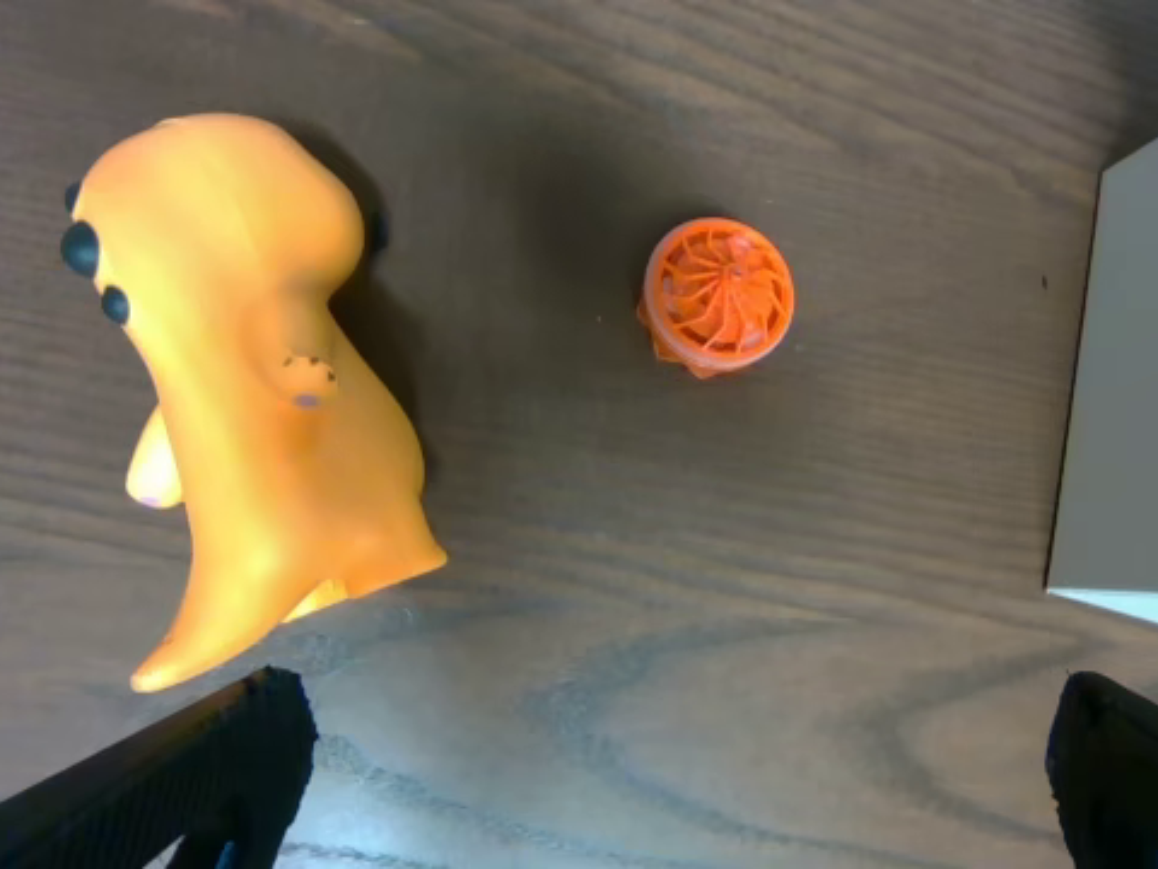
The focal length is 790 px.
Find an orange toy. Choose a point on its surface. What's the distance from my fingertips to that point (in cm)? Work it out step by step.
Where the fingertips would meet: pixel (662, 713), depth ≈ 9.5 cm
Orange toy: pixel (215, 232), depth ≈ 19.3 cm
Ahead = object depth - fingertip depth = 19.3 - 9.5 = 9.8 cm
Right of the fingertips ≈ -11.2 cm
Down from the fingertips ≈ -8.4 cm
Total distance = √(ahead² + right² + down²) = √(9.8² + (-11.2)² + (-8.4)²) = 17.1 cm
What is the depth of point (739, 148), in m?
0.30
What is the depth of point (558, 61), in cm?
28.7
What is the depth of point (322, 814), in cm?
23.1
